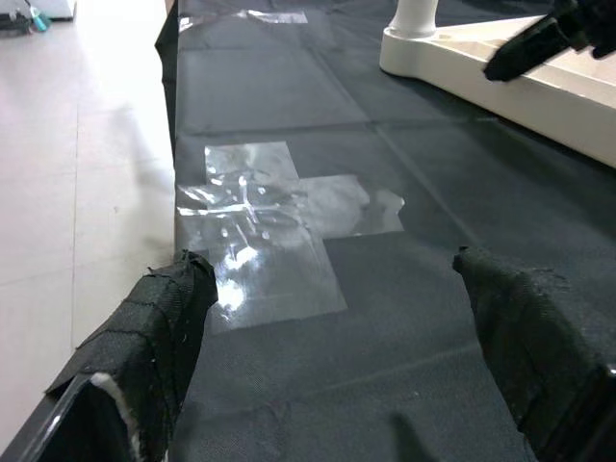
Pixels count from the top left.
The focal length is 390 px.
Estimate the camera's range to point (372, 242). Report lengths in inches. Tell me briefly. From where the picture was taken, point (372, 242) is about 8 inches away.
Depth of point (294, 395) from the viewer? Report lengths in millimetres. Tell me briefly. The camera is separated from point (294, 395) by 146 millimetres.
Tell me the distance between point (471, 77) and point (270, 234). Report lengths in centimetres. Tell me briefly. As the crow flies, point (471, 77) to point (270, 234) is 26 centimetres.
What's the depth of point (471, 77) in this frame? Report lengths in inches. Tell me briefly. Point (471, 77) has a depth from the camera of 14 inches.
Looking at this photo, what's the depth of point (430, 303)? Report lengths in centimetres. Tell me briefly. Along the camera's viewing axis, point (430, 303) is 18 centimetres out.
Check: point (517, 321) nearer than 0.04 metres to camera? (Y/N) N.
